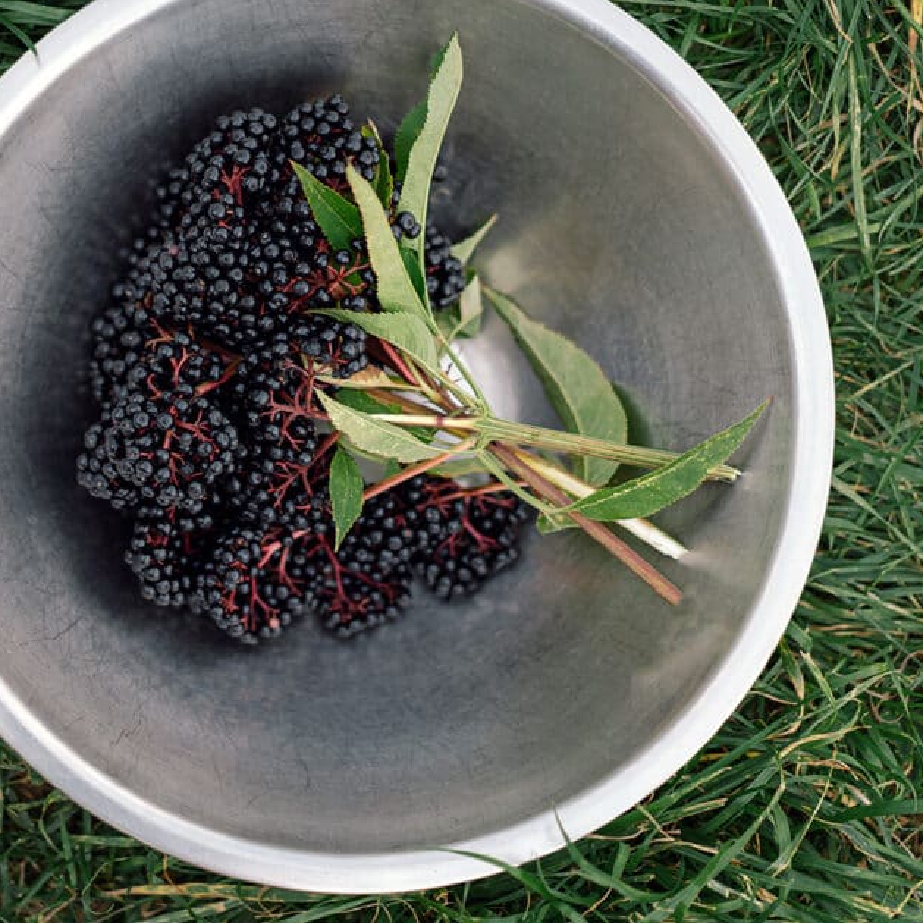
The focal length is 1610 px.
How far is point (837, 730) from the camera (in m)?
0.594
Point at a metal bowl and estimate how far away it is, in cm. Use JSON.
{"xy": [435, 678], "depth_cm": 56.6}
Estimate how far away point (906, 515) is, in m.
0.606
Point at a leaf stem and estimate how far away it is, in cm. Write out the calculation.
Position in the image: (531, 436)
Opposite edges: (374, 393), (735, 474)
Size in the image = sqrt((735 - 374)^2 + (474 - 393)^2) = 370 px
True size ≈ 11.8 cm
Distance = focal length * true size / size in the image = 1610 * 11.8 / 370 = 51.3 cm
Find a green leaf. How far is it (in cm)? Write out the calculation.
Position in the image: (429, 134)
Opposite edges: (417, 238), (455, 35)
Size in the image = sqrt((455 - 417)^2 + (238 - 35)^2) = 207 px
True size ≈ 6.3 cm
Distance = focal length * true size / size in the image = 1610 * 6.3 / 207 = 49.0 cm
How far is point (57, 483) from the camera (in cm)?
55.6
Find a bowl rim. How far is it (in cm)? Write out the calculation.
Position in the image: (123, 796)
Opposite edges: (50, 34), (652, 790)
Size in the image = sqrt((652 - 50)^2 + (790 - 34)^2) = 966 px
True size ≈ 30.6 cm
Distance = focal length * true size / size in the image = 1610 * 30.6 / 966 = 51.0 cm
